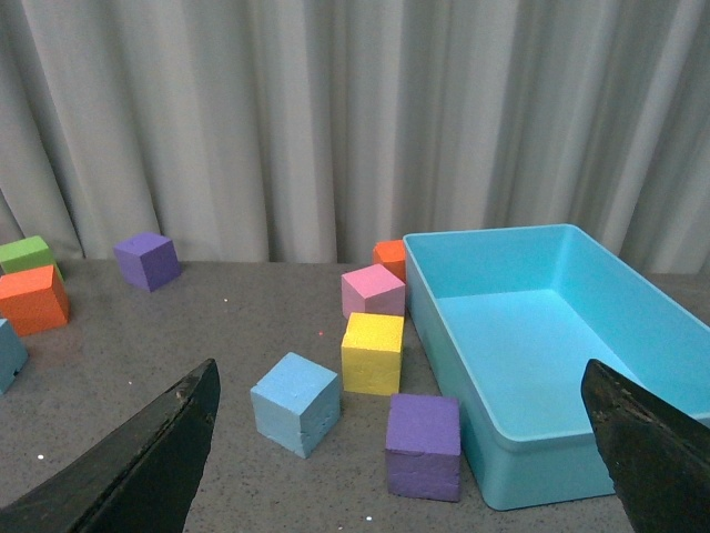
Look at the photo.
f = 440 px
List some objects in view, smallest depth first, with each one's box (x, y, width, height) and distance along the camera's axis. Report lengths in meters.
purple cube: [385, 393, 77, 109], 0.343 m
light blue cube: [251, 352, 90, 107], 0.383 m
yellow cube: [342, 312, 62, 83], 0.444 m
light blue cube: [0, 319, 28, 75], 0.496 m
pink cube: [342, 264, 63, 55], 0.533 m
orange cube: [0, 265, 69, 71], 0.547 m
blue plastic bin: [404, 225, 306, 285], 0.566 m
orange cube: [373, 240, 33, 43], 0.609 m
purple cube: [113, 232, 68, 60], 0.633 m
green cube: [0, 235, 61, 43], 0.638 m

